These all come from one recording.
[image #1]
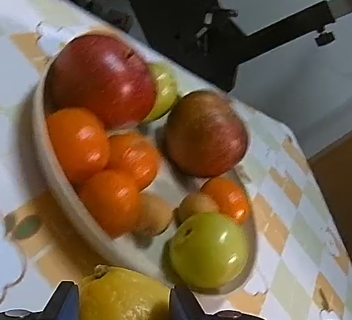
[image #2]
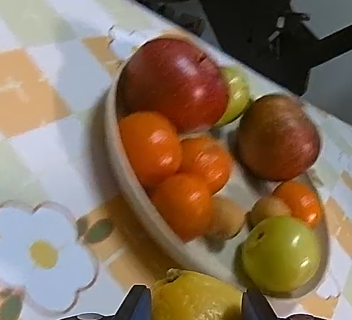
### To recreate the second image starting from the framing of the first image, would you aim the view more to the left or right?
Left.

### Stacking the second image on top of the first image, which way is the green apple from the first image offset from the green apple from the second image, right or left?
Left.

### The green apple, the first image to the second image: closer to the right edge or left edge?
Right edge.

